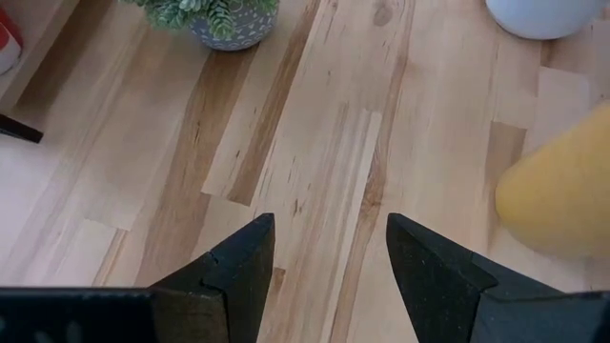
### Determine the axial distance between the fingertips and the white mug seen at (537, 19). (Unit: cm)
20.9 cm

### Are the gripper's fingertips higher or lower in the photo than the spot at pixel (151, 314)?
higher

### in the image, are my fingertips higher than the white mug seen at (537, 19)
no

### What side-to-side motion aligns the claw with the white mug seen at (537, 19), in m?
right by 0.195 m

